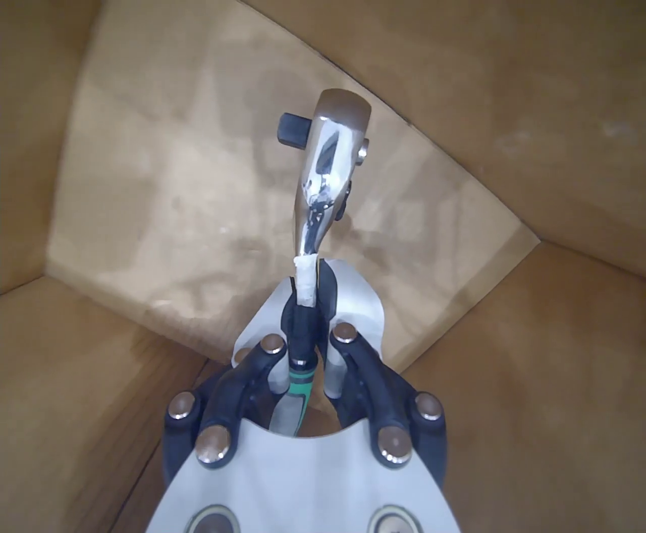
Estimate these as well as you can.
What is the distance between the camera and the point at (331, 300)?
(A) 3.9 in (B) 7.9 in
(A)
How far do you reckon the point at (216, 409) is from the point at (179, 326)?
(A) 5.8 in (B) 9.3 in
(A)
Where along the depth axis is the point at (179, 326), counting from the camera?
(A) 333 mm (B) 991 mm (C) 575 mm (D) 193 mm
(D)
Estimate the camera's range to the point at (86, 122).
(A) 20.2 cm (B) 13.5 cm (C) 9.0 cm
(B)
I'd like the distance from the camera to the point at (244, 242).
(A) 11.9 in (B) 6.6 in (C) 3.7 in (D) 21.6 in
(B)
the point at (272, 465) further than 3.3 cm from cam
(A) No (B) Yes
(B)
